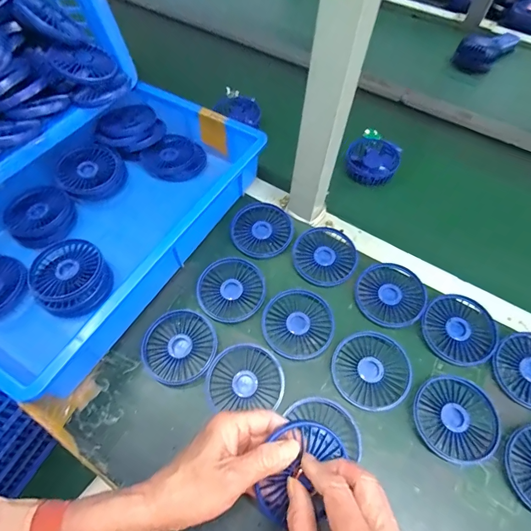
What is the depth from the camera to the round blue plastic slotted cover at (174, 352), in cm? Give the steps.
Edges: (178, 309), (178, 386)
Physical size across the view ~ 9.3 cm
Apparent size = 386 - 309 = 77 px
Focal length ~ 350 px
Depth = focal length * physical size / apparent size = 350 * 9.3 / 77 = 42.3 cm
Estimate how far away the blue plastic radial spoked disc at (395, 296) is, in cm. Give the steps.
Edges: (354, 296), (427, 296)
Physical size across the view ~ 9.6 cm
Apparent size = 427 - 354 = 73 px
Depth = focal length * physical size / apparent size = 350 * 9.6 / 73 = 46.0 cm
